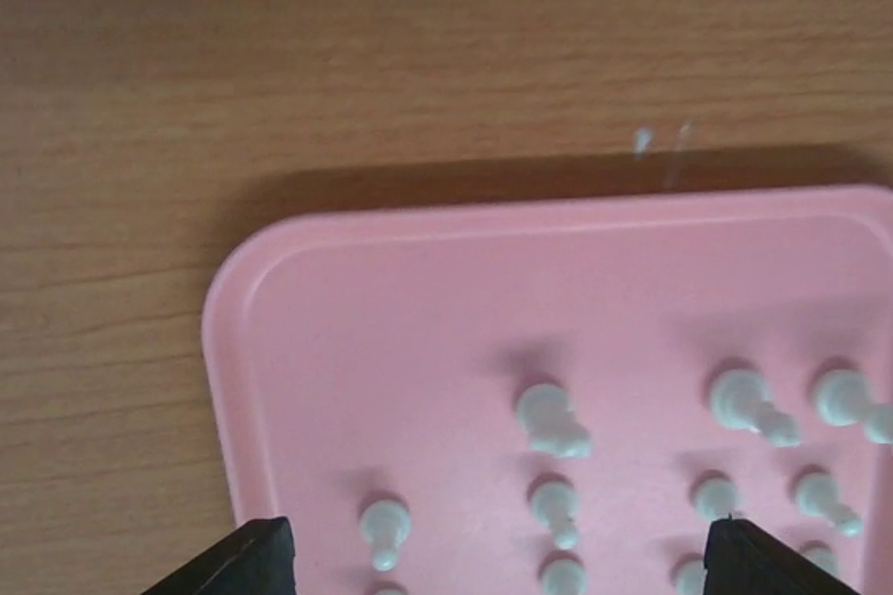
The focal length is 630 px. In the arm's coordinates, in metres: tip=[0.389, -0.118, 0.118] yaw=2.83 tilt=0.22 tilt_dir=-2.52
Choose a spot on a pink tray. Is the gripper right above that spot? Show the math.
Pink tray: pixel (376, 339)
Going straight down, the gripper lands at: (457, 360)
Offset right in the picture ≈ -0.024 m
Offset up in the picture ≈ 0.007 m
Picture right, in the arm's axes = (cos(yaw), sin(yaw)) = (cos(2.83), sin(2.83)) = (-0.952, 0.307)
Picture up, in the arm's axes = (-sin(yaw), cos(yaw)) = (-0.307, -0.952)
Move = offset right × picture right + offset up × picture up = -0.024 × (-0.952, 0.307) + 0.007 × (-0.307, -0.952) = (0.021, -0.014) m
New position = tip + move = (0.389, -0.118) + (0.021, -0.014) = (0.410, -0.132) m
Length of the move = √(0.021² + (-0.014)²) = 0.025 m
Lined up (within 0.02 m)? 0.025 ≥ 0.02, so no
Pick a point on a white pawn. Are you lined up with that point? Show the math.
White pawn: pixel (845, 403)
Going straight down, the gripper lands at: (457, 360)
Offset right in the picture ≈ 0.122 m
Offset up in the picture ≈ -0.016 m
Picture right, in the arm's axes = (cos(yaw), sin(yaw)) = (cos(2.83), sin(2.83)) = (-0.952, 0.307)
Picture up, in the arm's axes = (-sin(yaw), cos(yaw)) = (-0.307, -0.952)
Move = offset right × picture right + offset up × picture up = 0.122 × (-0.952, 0.307) + (-0.016) × (-0.307, -0.952) = (-0.111, 0.053) m
New position = tip + move = (0.389, -0.118) + (-0.111, 0.053) = (0.278, -0.065) m
Length of the move = √((-0.111)² + 0.053²) = 0.123 m
Lined up (within 0.02 m)? 0.123 ≥ 0.02, so no
